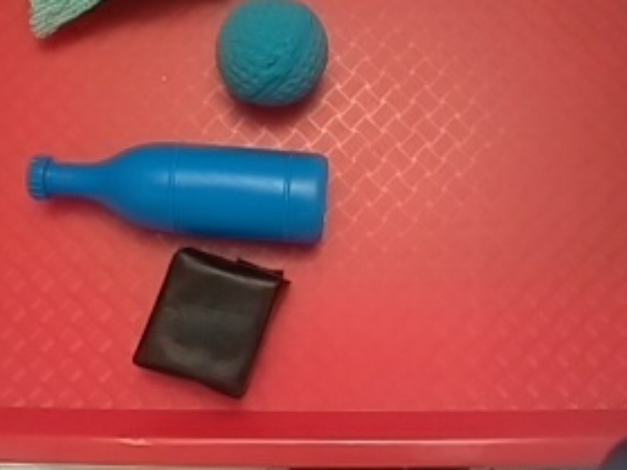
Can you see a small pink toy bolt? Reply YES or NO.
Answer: NO.
Does this frame include the blue pin toy? Reply YES or NO.
Answer: YES.
What is the depth value of the blue ball? A rough figure will do. Reply in plain English.
Answer: Looks like 0.26 m.
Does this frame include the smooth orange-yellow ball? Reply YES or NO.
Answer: NO.
